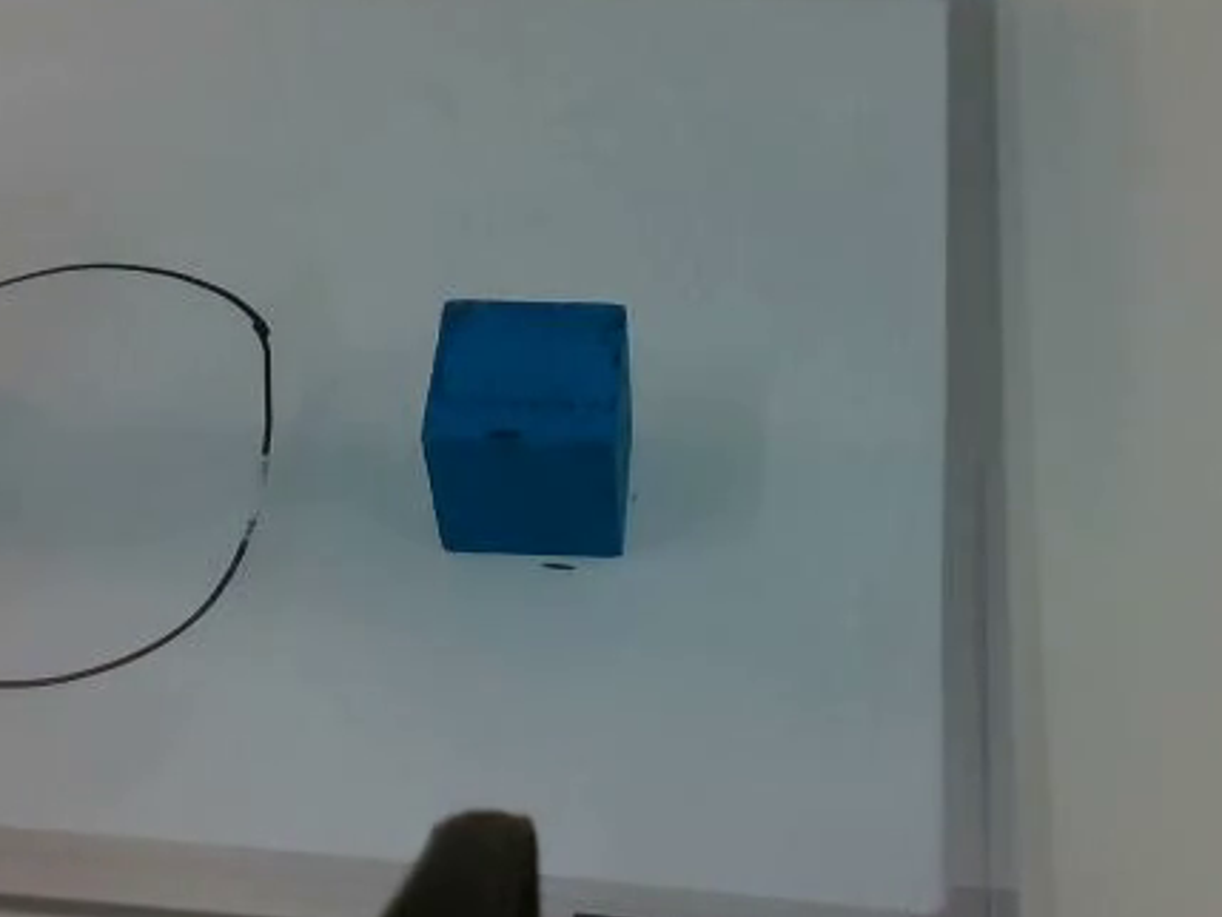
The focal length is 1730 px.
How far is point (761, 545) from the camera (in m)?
0.461
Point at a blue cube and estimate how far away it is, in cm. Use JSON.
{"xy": [531, 377], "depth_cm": 43.5}
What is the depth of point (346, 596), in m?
0.458
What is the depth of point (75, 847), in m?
0.417
